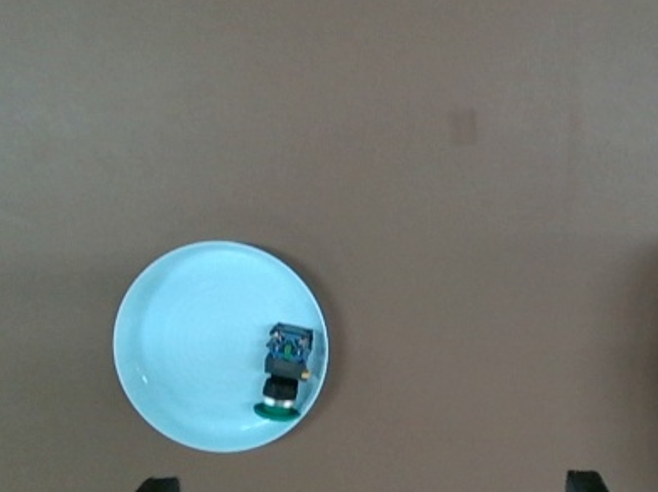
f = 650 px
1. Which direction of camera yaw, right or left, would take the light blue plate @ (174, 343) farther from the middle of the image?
right
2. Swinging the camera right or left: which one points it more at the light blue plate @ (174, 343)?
left
